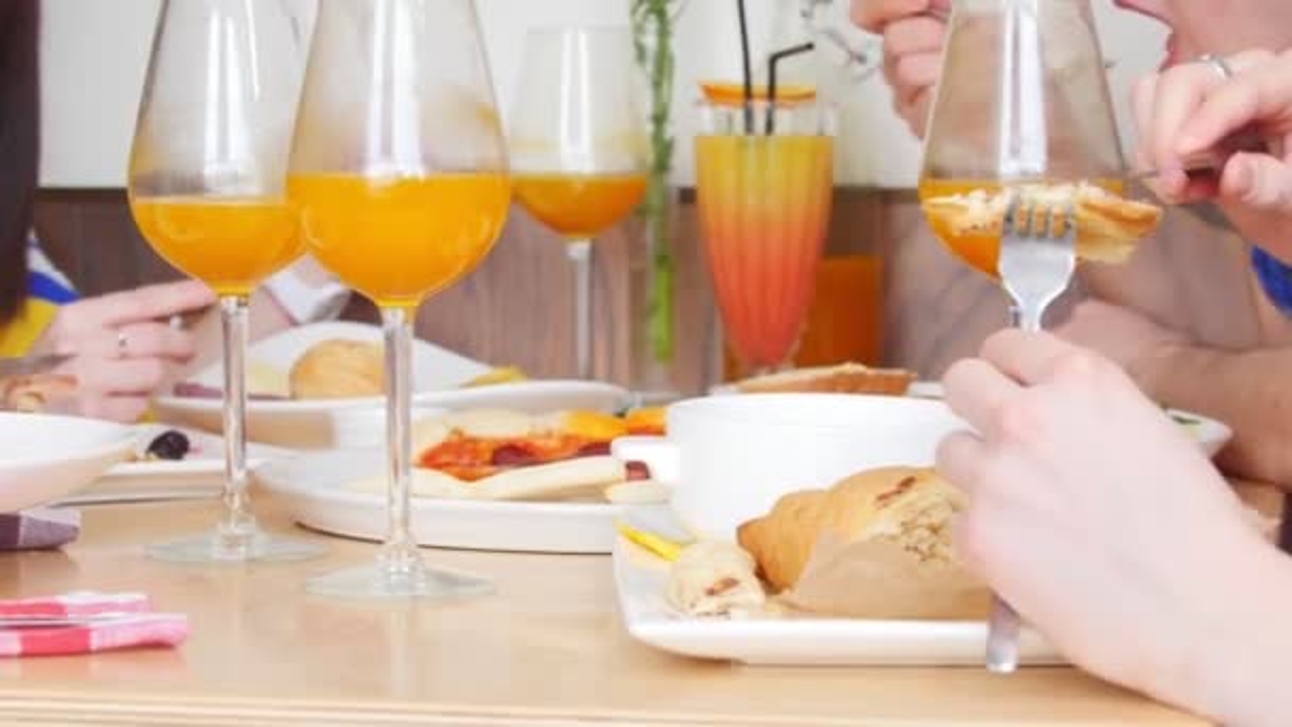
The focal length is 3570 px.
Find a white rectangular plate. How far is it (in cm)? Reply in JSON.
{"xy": [368, 411], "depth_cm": 167.0}
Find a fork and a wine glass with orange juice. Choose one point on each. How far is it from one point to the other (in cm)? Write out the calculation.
Fork: pixel (1033, 294), depth ~ 130.3 cm
Wine glass with orange juice: pixel (579, 147), depth ~ 217.6 cm
Offset across the image ~ 21.1 cm
Depth offset = 217.6 - 130.3 = 87.3 cm
Distance = sqrt(offset across the image**2 + depth offset**2) = sqrt(21.1**2 + 87.3**2) = 89.8 cm
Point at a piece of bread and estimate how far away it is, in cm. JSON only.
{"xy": [1086, 200], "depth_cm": 129.5}
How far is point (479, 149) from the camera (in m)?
1.26
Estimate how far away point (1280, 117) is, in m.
1.33
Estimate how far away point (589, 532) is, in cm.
132.1
